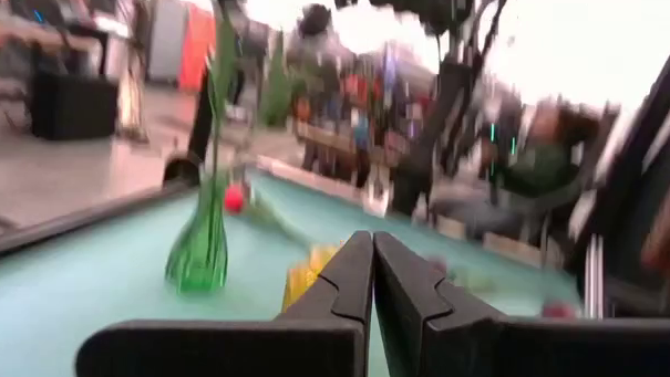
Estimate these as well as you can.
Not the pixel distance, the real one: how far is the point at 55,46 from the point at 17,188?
64.9 inches

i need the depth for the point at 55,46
124.4 inches

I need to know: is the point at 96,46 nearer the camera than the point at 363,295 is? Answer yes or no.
No

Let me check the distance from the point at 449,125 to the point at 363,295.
28.1 inches

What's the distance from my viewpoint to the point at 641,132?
24.5 inches

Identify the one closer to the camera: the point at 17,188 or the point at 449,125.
The point at 449,125

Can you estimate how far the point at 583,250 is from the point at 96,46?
164.9 inches

